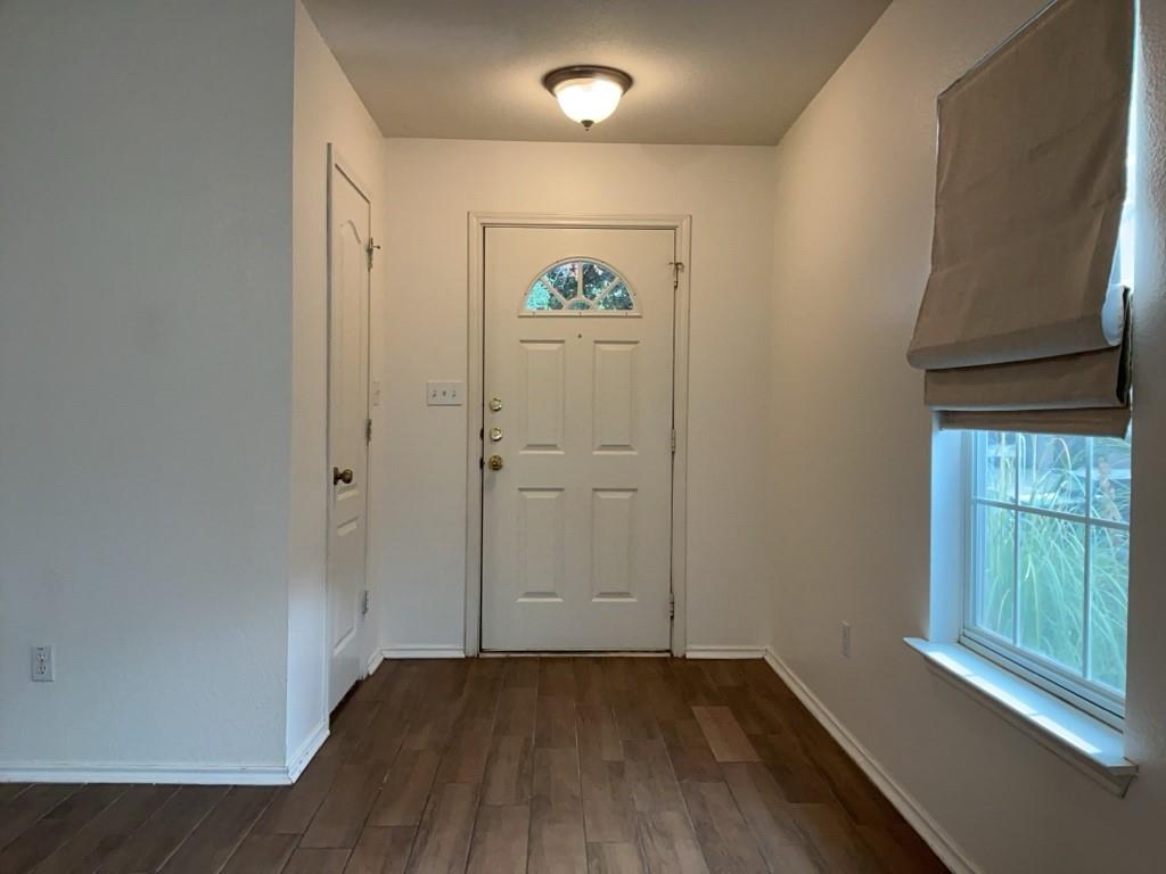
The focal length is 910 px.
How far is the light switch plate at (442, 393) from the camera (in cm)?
432.2
